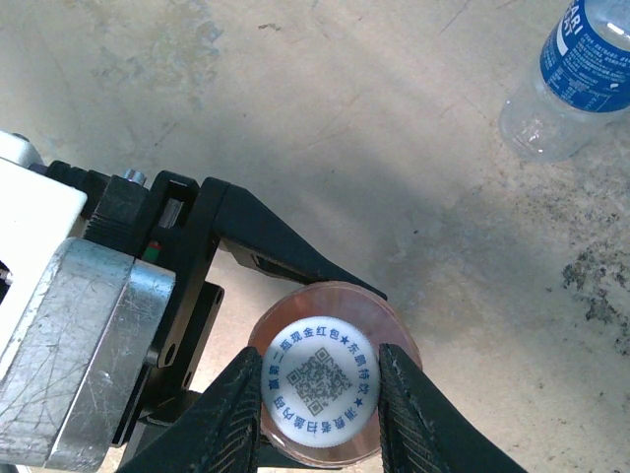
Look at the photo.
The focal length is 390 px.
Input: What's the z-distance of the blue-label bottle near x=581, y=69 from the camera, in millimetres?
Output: Approximately 205 millimetres.
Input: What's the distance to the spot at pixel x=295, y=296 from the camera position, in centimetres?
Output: Approximately 14.7 centimetres.
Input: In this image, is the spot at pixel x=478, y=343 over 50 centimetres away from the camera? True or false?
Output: False.
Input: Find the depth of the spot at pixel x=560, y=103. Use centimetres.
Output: Approximately 23.1 centimetres.
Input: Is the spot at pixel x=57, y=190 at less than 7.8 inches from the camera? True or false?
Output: True.
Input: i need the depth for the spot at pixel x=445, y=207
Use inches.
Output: Approximately 11.5 inches.
